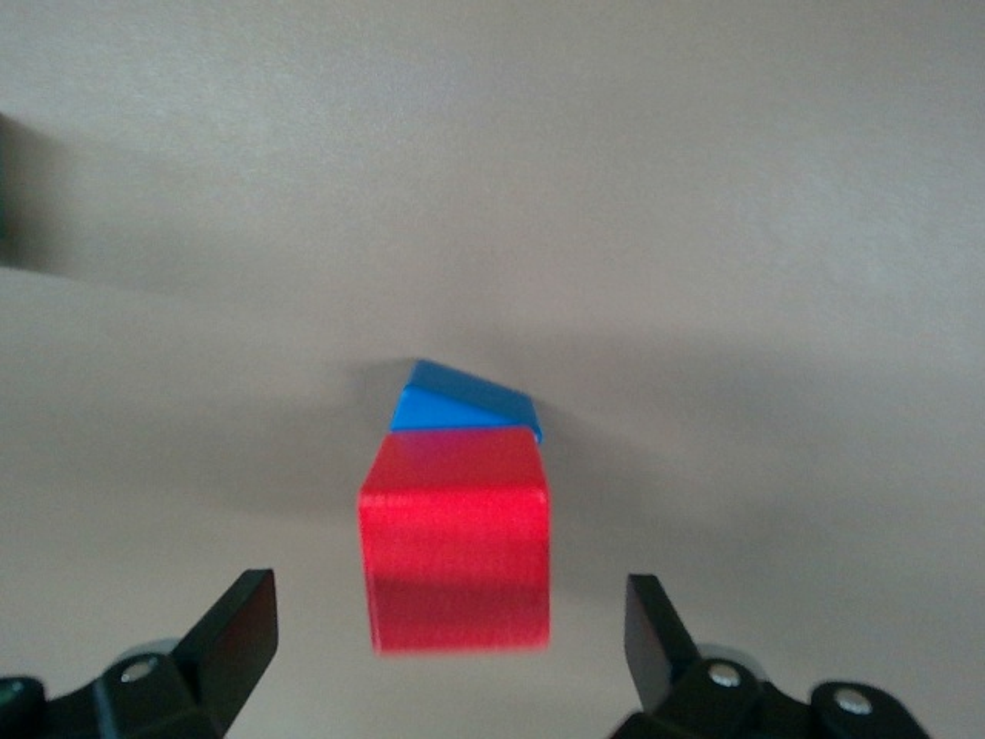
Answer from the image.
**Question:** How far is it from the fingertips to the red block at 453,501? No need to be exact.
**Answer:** 30 millimeters

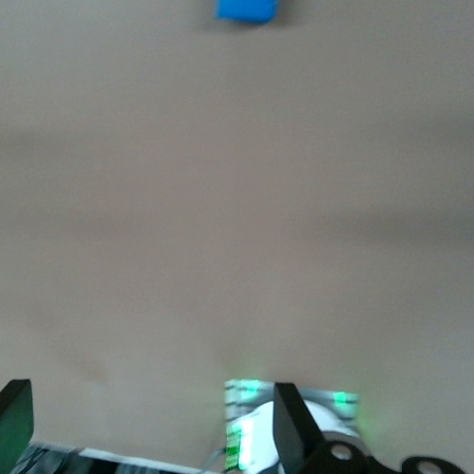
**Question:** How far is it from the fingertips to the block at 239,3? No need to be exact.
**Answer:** 335 millimeters

